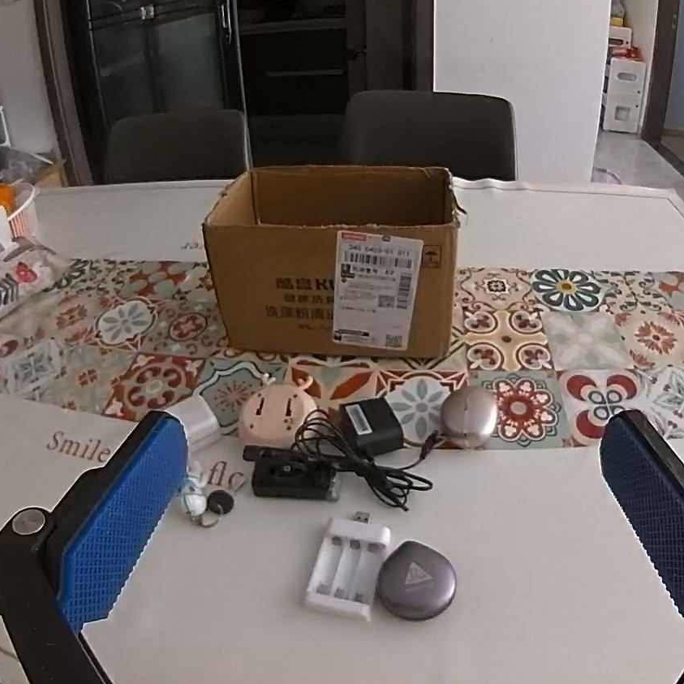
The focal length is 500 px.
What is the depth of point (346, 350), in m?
0.51
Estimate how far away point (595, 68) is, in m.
1.53
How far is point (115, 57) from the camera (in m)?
1.69
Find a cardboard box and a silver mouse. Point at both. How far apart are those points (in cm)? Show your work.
Cardboard box: at (275, 230), depth: about 43.3 cm
Silver mouse: at (469, 414), depth: about 41.3 cm
Difference in the image plane: about 23.1 cm
Depth difference = 43.3 - 41.3 = 2.0 cm
Distance = sqrt(difference in the image plane^2 + depth difference^2) = sqrt(23.1^2 + 2.0^2) = 23.2 cm
